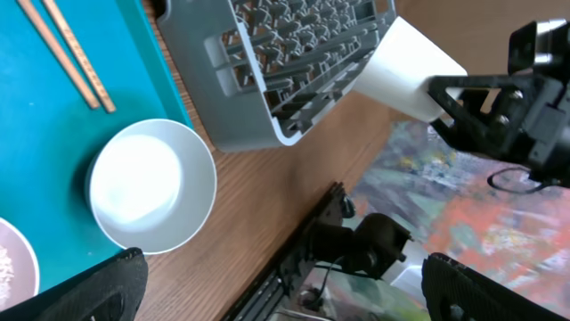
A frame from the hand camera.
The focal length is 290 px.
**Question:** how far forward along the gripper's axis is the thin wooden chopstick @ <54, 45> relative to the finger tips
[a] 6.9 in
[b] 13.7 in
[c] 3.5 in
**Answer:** a

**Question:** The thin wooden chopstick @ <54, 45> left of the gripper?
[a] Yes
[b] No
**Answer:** a

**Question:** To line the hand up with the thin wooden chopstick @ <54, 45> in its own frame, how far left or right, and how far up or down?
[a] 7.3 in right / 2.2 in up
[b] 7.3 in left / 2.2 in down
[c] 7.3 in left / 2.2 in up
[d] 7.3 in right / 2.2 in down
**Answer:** c

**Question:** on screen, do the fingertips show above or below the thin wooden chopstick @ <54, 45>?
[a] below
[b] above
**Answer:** a

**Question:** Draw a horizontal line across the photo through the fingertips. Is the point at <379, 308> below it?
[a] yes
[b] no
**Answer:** a

